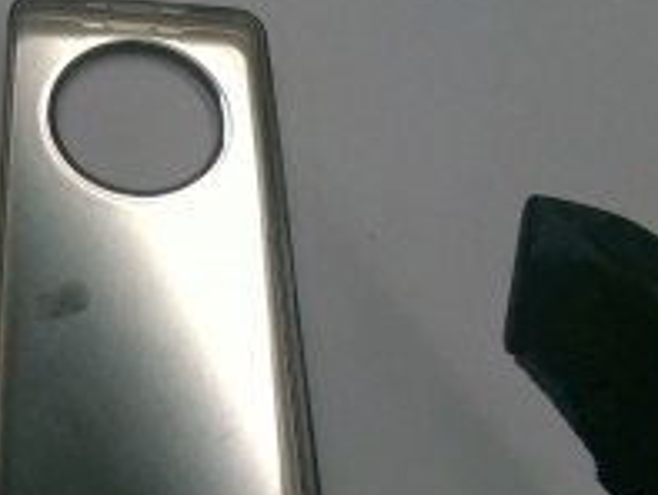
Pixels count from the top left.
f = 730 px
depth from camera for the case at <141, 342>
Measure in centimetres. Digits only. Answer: 18.6
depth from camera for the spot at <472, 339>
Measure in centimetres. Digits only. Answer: 22.3
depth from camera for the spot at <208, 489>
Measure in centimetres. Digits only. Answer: 17.9
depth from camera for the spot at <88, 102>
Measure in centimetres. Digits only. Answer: 20.7
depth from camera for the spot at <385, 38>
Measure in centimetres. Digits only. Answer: 25.8
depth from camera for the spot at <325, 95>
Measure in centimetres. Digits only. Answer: 23.9
